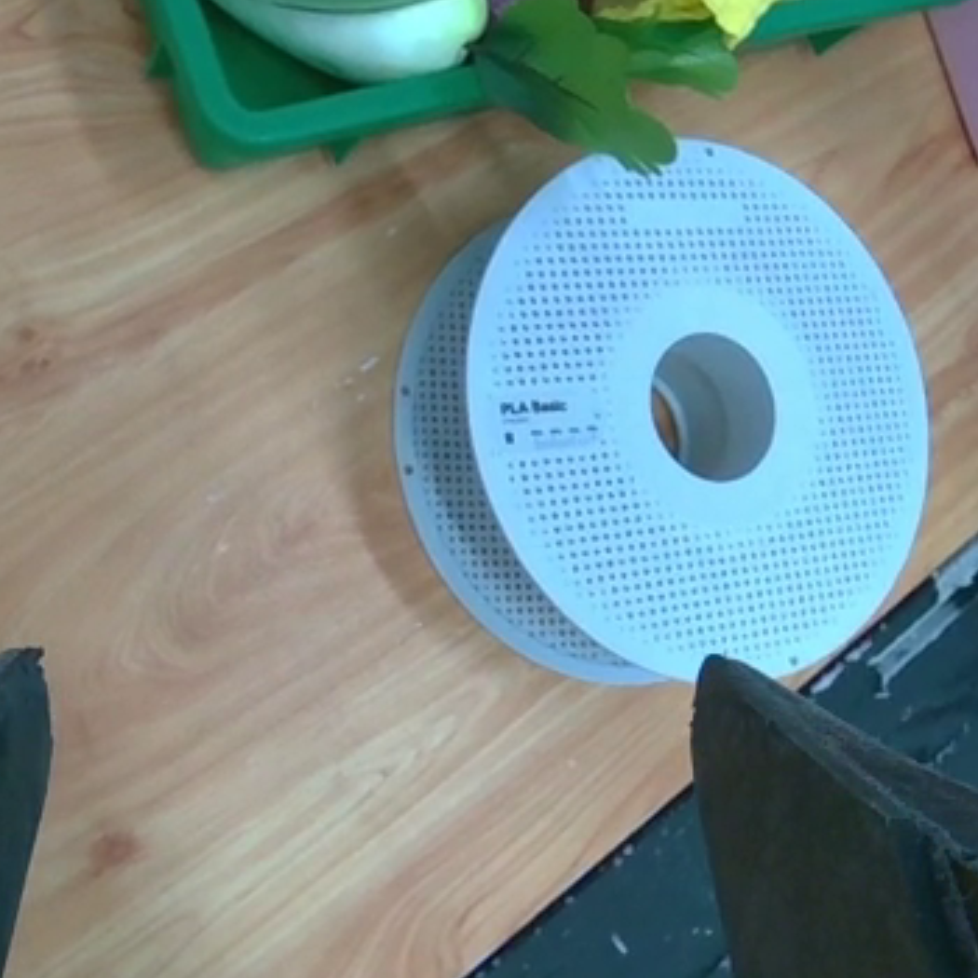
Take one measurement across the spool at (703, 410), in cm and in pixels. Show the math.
Real size ≈ 20.7 cm
Opposite edges: (394, 430), (924, 397)
Size in pixels = √((924 - 394)² + (430 - 397)²) = 531 px
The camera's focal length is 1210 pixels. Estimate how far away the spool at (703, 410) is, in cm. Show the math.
Depth = focal length · real size / size in pixels = 1210 · 20.7 / 531 = 47.2 cm
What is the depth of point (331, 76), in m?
0.450
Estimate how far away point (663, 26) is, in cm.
43.8
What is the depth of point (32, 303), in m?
0.416
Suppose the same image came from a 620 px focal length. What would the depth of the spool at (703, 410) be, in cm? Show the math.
Depth = focal length · real size / size in pixels = 620 · 20.7 / 531 = 24.2 cm
